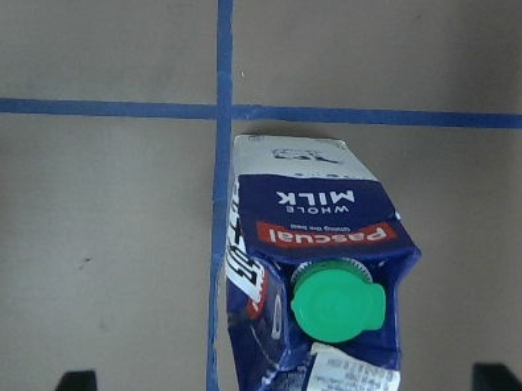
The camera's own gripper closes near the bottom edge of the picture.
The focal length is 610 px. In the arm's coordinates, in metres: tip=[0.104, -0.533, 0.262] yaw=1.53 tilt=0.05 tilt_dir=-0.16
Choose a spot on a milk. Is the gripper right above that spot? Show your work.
Milk: pixel (319, 278)
Spot straight below the gripper: (267, 275)
Gap right in the picture ≈ 0.019 m
Gap up in the picture ≈ 0.000 m
Picture right, in the arm's axes = (cos(yaw), sin(yaw)) = (cos(1.53), sin(1.53)) = (0.041, 0.999)
Picture up, in the arm's axes = (-sin(yaw), cos(yaw)) = (-0.999, 0.041)
Move = gap right × picture right + gap up × picture up = 0.019 × (0.041, 0.999) + 0.000 × (-0.999, 0.041) = (0.001, 0.019) m
Target = tip + move = (0.104, -0.533) + (0.001, 0.019) = (0.105, -0.514) m
Length of the move = √(0.001² + 0.019²) = 0.019 m
Lined up (within 0.02 m)? 0.019 < 0.02, so yes
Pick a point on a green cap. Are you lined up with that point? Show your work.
Green cap: pixel (337, 307)
Spot straight below the gripper: (267, 275)
Gap right in the picture ≈ 0.026 m
Gap up in the picture ≈ -0.011 m
Picture right, in the arm's axes = (cos(yaw), sin(yaw)) = (cos(1.53), sin(1.53)) = (0.041, 0.999)
Picture up, in the arm's axes = (-sin(yaw), cos(yaw)) = (-0.999, 0.041)
Move = gap right × picture right + gap up × picture up = 0.026 × (0.041, 0.999) + (-0.011) × (-0.999, 0.041) = (0.012, 0.026) m
Target = tip + move = (0.104, -0.533) + (0.012, 0.026) = (0.116, -0.507) m
Length of the move = √(0.012² + 0.026²) = 0.029 m
Lined up (within 0.02 m)? 0.029 ≥ 0.02, so no
